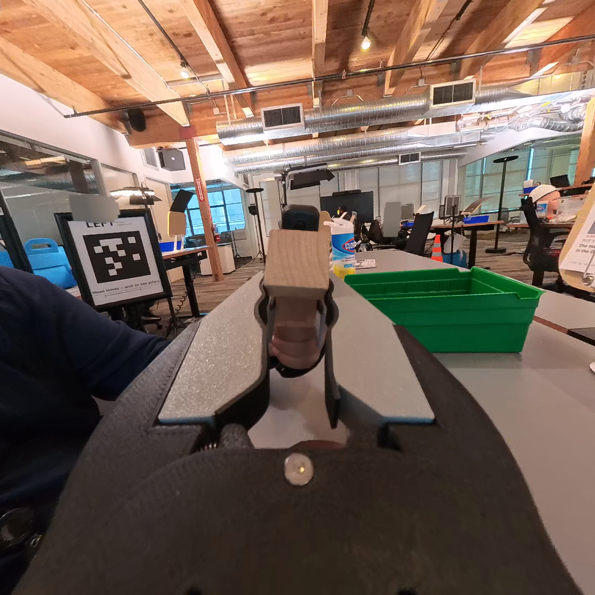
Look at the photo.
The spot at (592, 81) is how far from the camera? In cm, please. Close to 398.3 cm.
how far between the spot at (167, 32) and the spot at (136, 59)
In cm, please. roughly 61.2 cm
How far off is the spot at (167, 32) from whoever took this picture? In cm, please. Its depth is about 300.0 cm.
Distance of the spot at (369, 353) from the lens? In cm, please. The depth is 8.2 cm.
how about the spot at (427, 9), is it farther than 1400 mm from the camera yep
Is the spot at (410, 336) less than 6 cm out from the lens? nope
